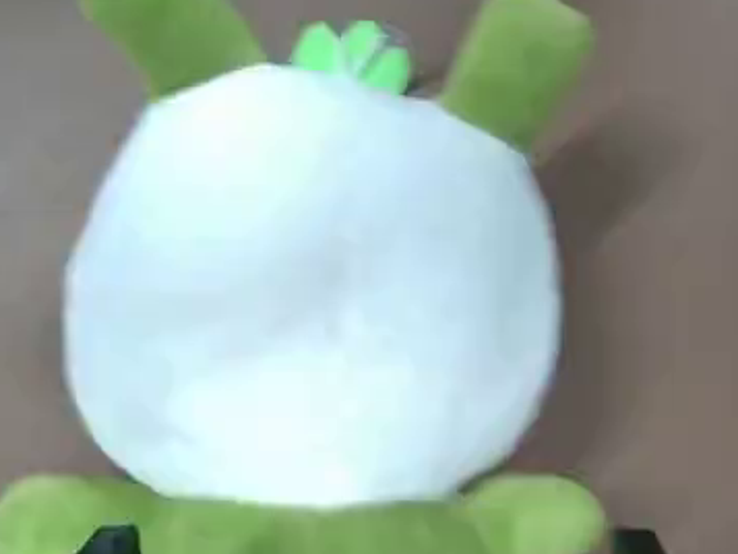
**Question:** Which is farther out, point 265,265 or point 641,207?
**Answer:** point 641,207

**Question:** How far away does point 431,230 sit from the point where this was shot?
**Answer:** 20 cm

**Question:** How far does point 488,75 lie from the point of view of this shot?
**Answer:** 21 cm

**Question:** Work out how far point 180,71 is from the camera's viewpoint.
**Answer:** 21 cm

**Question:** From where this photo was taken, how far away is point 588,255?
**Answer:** 28 cm

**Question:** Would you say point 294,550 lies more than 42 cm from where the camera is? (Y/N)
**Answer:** N

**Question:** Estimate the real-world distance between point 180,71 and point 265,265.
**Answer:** 6 cm

